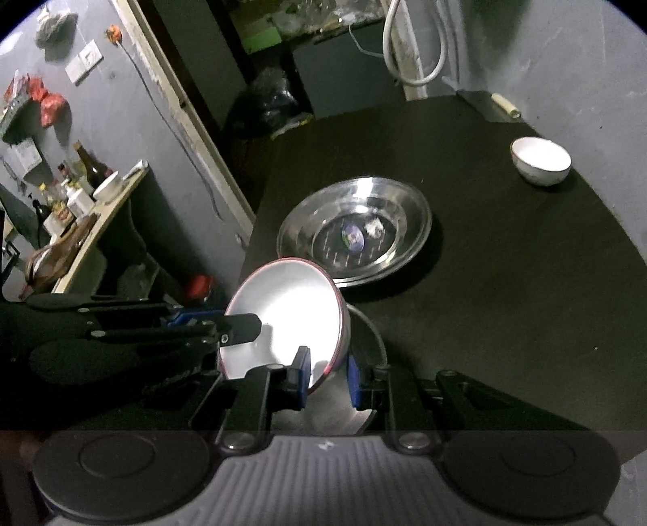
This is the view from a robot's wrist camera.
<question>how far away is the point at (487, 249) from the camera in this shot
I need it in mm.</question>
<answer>273 millimeters</answer>
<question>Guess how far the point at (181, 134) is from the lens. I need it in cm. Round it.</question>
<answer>85 centimeters</answer>
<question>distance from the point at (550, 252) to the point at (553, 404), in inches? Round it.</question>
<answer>6 inches</answer>
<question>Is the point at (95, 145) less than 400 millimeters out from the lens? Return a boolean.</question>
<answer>false</answer>
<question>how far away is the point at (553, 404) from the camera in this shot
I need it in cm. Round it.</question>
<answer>16 centimeters</answer>
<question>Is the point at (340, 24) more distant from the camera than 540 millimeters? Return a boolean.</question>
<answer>true</answer>
